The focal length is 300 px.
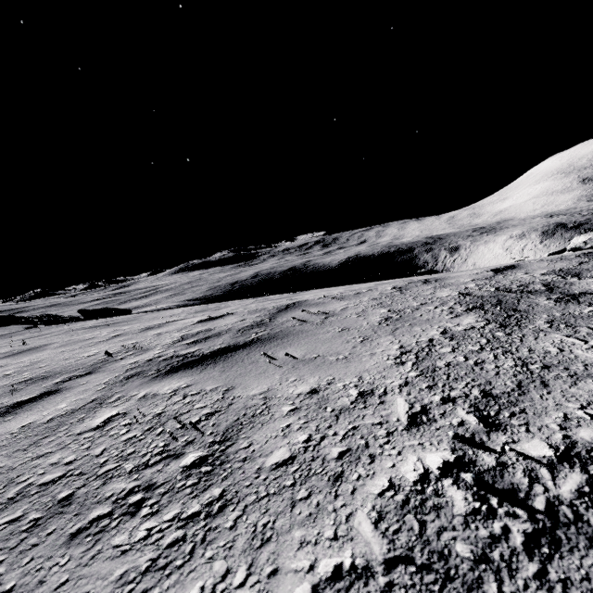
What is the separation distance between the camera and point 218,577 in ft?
2.30

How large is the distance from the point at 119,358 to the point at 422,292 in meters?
3.39

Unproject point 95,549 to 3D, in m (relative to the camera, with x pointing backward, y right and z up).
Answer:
(-0.84, -0.57, -0.72)

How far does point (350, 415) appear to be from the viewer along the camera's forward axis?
1.26 metres

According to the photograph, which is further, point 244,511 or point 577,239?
point 577,239

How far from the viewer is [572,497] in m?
0.74

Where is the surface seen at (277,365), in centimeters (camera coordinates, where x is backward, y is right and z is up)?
(-200, -13, -47)

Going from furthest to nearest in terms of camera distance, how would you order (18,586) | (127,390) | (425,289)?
(425,289) → (127,390) → (18,586)

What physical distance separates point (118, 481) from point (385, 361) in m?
1.38

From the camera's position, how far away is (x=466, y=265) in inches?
2776

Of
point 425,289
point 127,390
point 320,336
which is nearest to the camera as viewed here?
point 127,390

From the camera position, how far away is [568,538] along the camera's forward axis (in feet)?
2.12

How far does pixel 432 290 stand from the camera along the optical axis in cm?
348

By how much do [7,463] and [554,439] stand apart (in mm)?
2236

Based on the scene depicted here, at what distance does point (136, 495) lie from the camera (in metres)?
1.03

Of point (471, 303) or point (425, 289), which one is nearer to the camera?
point (471, 303)

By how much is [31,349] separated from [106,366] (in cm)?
285

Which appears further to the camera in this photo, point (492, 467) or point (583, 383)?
point (583, 383)

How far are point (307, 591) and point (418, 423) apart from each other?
2.20 feet

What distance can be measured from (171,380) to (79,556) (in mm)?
1305

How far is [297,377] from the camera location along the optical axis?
1746mm

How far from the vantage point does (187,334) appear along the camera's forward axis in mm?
3594

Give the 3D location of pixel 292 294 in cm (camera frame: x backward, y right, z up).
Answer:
(-790, -11, 6)
